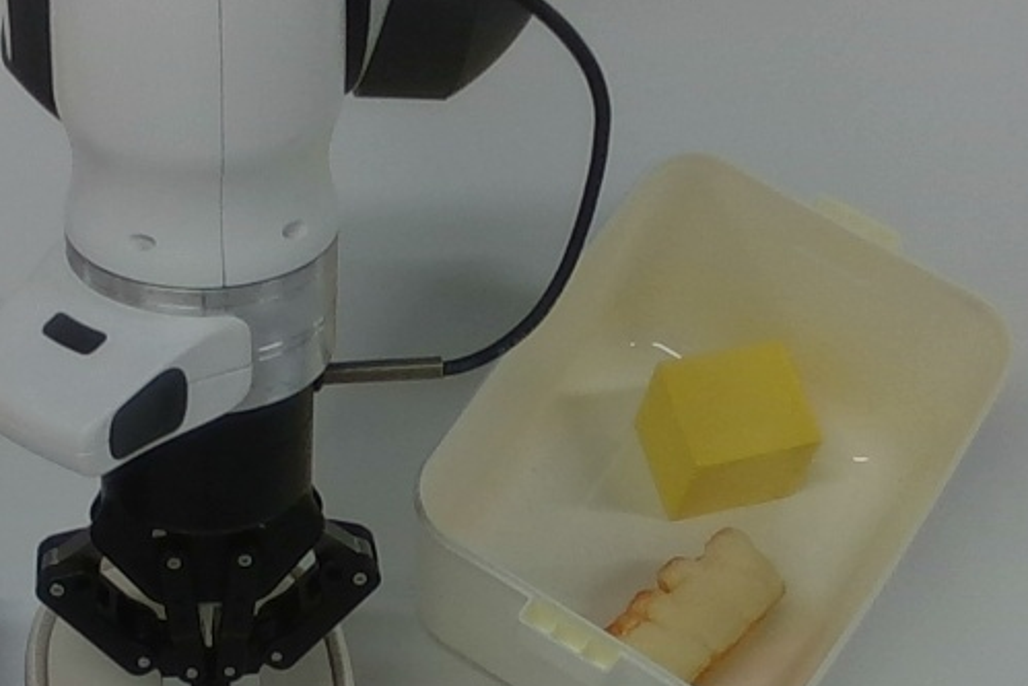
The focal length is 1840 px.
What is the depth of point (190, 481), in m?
0.607
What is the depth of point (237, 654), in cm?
69.0
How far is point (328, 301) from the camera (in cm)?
58.6
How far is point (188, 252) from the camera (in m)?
0.546
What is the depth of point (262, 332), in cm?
56.7
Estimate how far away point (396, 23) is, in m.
0.600
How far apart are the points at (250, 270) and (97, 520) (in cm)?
13.6
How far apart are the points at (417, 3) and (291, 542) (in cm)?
19.0
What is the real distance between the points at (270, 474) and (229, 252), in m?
0.093
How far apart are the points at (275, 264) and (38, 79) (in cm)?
10.1
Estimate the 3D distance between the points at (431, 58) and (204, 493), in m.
0.164
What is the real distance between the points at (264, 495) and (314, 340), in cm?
6.0
